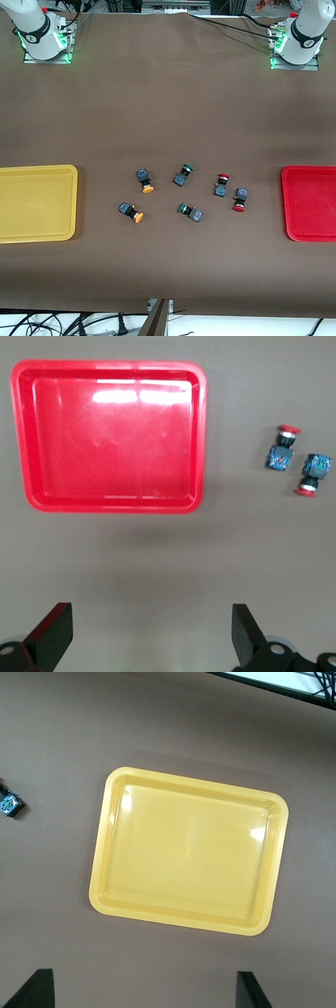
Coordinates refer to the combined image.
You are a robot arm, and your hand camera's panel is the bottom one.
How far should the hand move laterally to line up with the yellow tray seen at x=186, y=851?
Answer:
That's 5.0 cm right.
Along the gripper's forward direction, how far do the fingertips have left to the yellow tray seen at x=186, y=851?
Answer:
Still 42.9 cm.
